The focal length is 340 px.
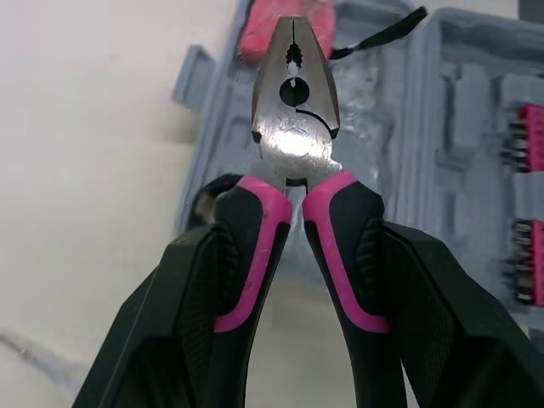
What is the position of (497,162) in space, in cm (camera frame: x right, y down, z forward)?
(14.2, -2.6, 20.3)

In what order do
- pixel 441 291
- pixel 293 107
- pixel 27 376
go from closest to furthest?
pixel 441 291, pixel 293 107, pixel 27 376

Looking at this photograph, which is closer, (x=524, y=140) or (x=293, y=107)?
(x=293, y=107)

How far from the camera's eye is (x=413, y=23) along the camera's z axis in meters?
0.209

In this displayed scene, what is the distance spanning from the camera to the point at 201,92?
20.2 cm

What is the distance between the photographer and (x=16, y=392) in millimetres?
178

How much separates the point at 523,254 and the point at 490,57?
14.0 cm

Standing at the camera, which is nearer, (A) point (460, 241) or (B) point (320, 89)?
(B) point (320, 89)

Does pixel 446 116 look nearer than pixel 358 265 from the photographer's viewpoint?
No

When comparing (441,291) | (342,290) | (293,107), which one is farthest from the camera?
(293,107)

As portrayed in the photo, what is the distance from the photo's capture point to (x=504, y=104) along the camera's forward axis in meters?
0.211

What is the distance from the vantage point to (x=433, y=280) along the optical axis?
0.062m

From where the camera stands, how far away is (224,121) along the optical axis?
0.680 feet

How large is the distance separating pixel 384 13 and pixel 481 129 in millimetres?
104

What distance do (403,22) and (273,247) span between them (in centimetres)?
19.8

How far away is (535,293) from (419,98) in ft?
0.424

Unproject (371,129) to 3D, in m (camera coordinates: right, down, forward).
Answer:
(0.065, -0.048, 0.211)

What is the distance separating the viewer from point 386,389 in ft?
0.250

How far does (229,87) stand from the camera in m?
0.211

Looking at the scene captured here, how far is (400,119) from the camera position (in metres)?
0.208

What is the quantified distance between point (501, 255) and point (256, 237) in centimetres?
17.3

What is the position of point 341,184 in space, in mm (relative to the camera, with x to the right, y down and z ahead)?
(20, -6, 93)
